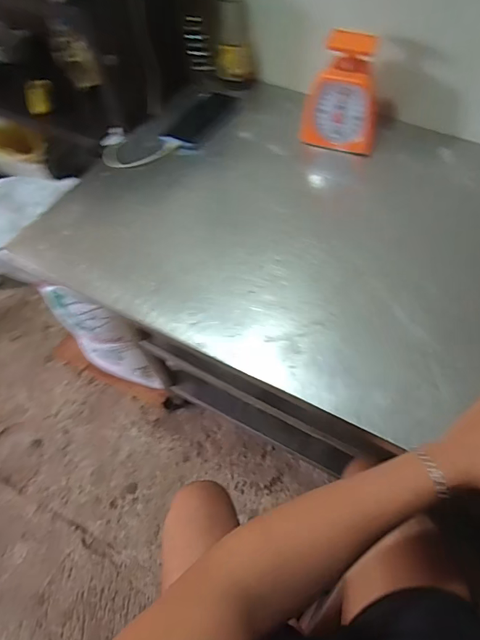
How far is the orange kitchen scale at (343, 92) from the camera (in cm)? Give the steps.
Endpoints: (354, 31), (334, 150)
Actual size ≈ 20.4 cm
Size in pixels = √((354 − 334)² + (150 − 31)²) = 121 px
Focal length ≈ 410 px
Distance from the camera = focal length × actual size / size in pixels = 410 × 20.4 / 121 = 69.1 cm
